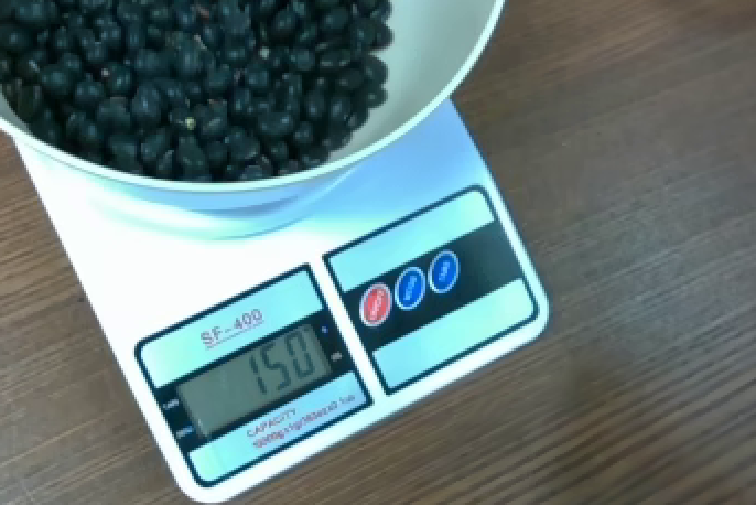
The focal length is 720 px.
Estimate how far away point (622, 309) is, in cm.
29.5
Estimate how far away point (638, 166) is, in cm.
30.6
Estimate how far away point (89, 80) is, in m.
0.216
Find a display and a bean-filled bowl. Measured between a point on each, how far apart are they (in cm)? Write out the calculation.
Display: at (283, 364), depth ≈ 25.5 cm
Bean-filled bowl: at (206, 56), depth ≈ 23.3 cm
Difference in the image plane ≈ 10.5 cm
Depth difference = 25.5 - 23.3 = 2.2 cm
Total distance = sqrt(difference in the image plane^2 + depth difference^2) = sqrt(10.5^2 + 2.2^2) = 10.7 cm
